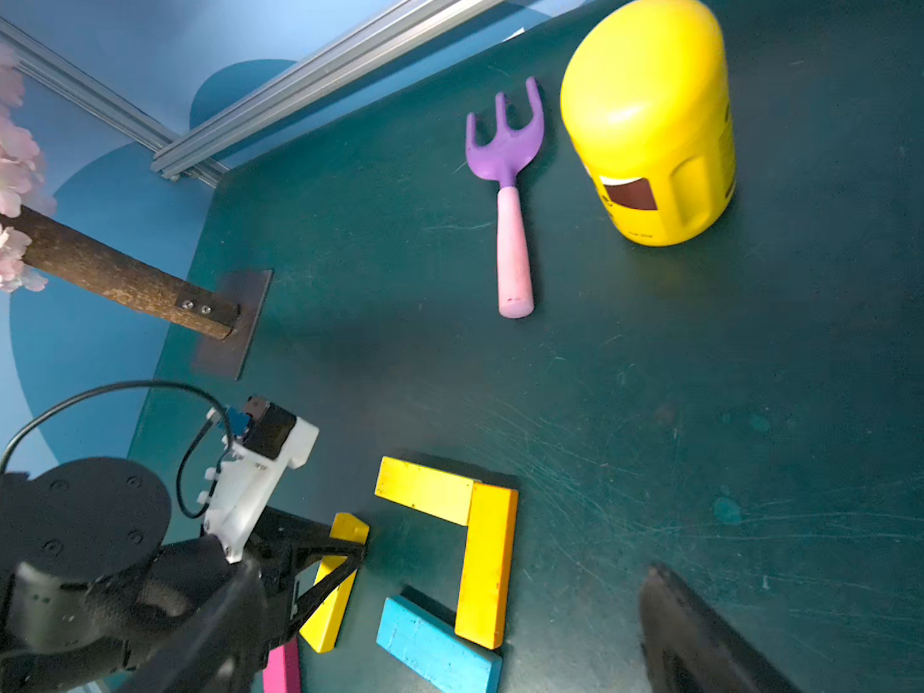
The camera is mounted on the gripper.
- how far forward along the gripper's axis is the teal block at x=457, y=666 relative to the finger tips
Roughly is fine.
- 10cm
- From this vantage point, how far off is the long yellow block at x=436, y=493? Roughly is fine.
- 32cm
